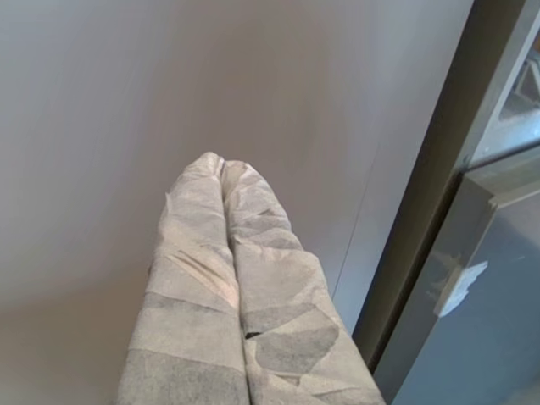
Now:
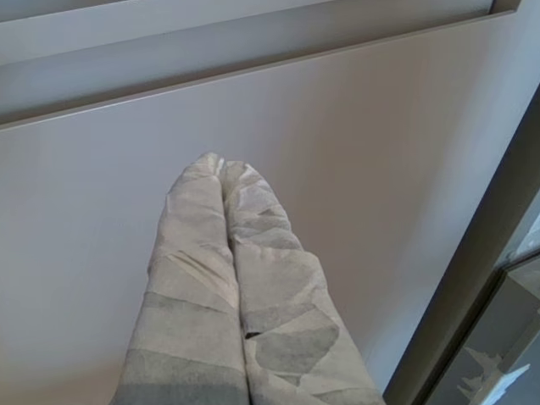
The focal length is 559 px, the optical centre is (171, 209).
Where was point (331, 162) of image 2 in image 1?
[296, 37]
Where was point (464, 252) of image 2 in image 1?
[427, 161]
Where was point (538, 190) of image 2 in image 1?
[486, 91]
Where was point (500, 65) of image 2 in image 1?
out of view
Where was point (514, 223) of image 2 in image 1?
[468, 126]
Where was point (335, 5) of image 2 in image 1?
out of view
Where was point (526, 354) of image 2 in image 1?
[482, 248]
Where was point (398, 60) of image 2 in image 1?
out of view
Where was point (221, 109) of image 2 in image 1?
out of view
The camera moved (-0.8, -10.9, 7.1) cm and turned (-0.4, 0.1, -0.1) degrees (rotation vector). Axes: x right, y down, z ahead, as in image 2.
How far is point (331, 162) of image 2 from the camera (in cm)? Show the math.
In image 1: (296, 37)
Lens distortion: small
Corrected for the turn = (296, 37) rotated by (0.4, -0.1, 0.1) degrees = (296, 33)
Disparity in y = 33 - 162 = -129 px
Pixels from centre = 33 - 209 = -176 px
Depth = (focal length * move down - pixels from centre * move ahead) / disparity = (559 * (-10.9) - (-176) * 7.1) / (-129) = (-6093.1 - (-1249.6)) / (-129) = -4843.5 / (-129) = 37.5 cm
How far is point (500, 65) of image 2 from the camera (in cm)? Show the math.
In image 1: out of view, so can't triangulate
Estimated depth ≈ 38.6 cm
